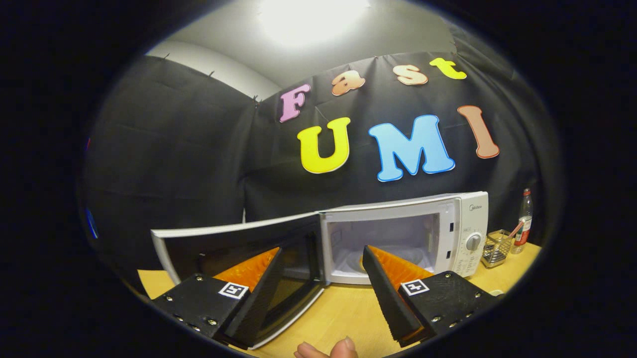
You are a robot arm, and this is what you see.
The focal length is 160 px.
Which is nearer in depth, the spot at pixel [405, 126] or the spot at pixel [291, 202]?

The spot at pixel [405, 126]

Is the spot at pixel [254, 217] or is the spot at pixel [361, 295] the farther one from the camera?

The spot at pixel [254, 217]

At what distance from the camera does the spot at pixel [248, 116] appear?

109.2 cm

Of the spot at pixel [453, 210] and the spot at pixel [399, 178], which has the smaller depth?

The spot at pixel [453, 210]

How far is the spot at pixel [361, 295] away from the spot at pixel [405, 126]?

71.6 cm

